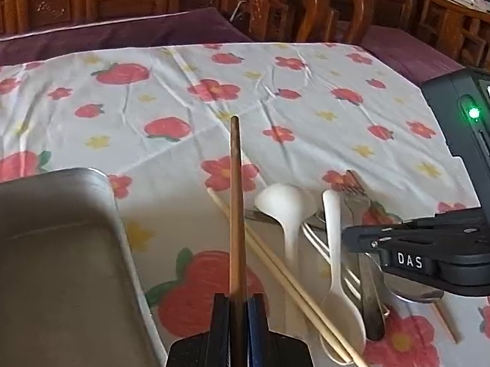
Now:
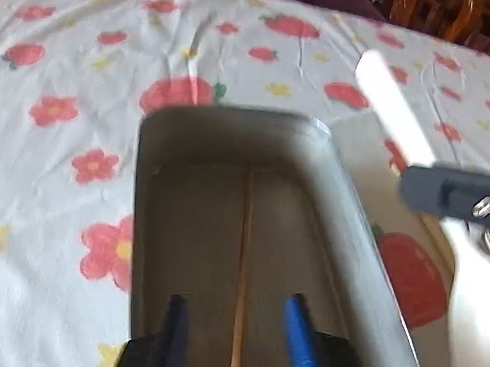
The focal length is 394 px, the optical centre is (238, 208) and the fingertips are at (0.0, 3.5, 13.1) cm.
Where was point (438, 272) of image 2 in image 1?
[258, 278]
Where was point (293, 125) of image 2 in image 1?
[83, 179]
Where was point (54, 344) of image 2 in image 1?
out of view
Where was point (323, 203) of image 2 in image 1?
[120, 243]
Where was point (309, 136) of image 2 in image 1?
[98, 185]
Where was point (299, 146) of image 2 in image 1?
[94, 197]
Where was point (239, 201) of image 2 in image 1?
[58, 256]
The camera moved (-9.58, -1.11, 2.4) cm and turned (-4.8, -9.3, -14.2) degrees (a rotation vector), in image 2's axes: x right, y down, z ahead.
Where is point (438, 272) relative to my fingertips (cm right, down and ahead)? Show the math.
In image 1: (258, 278)
Lens distortion: too large to triangulate
Depth: about 25.7 cm
Right of the camera: about 14.5 cm
Down from the camera: about 4.7 cm
From the fingertips = (right, down, depth) - fingertips = (14.5, 4.7, 25.7) - (0.0, 3.5, 13.1) = (14.5, 1.2, 12.6) cm
Between the fingers? no
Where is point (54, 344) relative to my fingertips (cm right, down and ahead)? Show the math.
In image 1: out of view, so can't triangulate
Depth: about 18.1 cm
Right of the camera: about -9.6 cm
Down from the camera: about 7.1 cm
From the fingertips = (right, down, depth) - fingertips = (-9.6, 7.1, 18.1) - (0.0, 3.5, 13.1) = (-9.6, 3.6, 5.0) cm
Between the fingers? no
